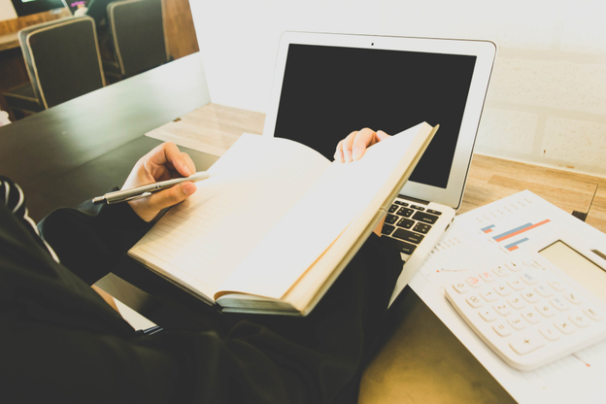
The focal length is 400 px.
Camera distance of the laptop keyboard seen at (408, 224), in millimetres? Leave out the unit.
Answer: 512
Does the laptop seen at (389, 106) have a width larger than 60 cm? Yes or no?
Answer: no
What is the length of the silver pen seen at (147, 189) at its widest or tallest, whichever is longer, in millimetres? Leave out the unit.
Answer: 144
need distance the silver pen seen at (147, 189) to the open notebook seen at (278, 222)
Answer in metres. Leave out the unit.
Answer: 0.172
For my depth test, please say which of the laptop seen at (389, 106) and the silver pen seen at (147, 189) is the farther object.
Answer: laptop
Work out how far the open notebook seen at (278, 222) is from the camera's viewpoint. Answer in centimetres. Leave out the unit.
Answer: 43.8
